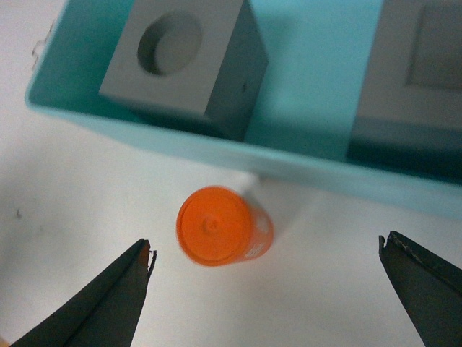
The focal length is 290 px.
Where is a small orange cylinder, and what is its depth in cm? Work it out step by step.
Pixel: (221, 230)
Edge pixels: (225, 188), (225, 264)
Size in pixels = 264 - 188 = 76 px
True size ≈ 4.4 cm
Distance = focal length * true size / size in pixels = 290 * 4.4 / 76 = 16.8 cm
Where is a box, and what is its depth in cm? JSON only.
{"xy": [318, 40], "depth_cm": 26.1}
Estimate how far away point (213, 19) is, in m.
0.199
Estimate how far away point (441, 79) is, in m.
0.154
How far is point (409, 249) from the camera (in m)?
0.087
